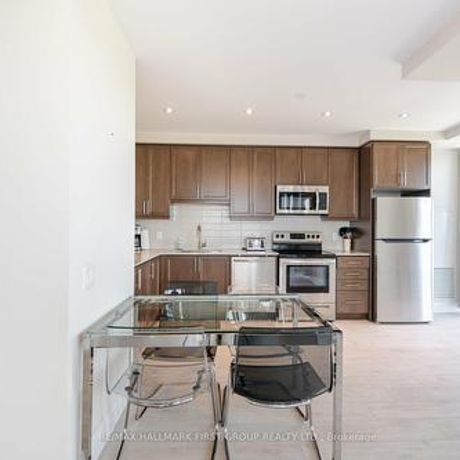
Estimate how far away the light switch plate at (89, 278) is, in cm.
171.4
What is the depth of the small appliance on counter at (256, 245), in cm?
512.1
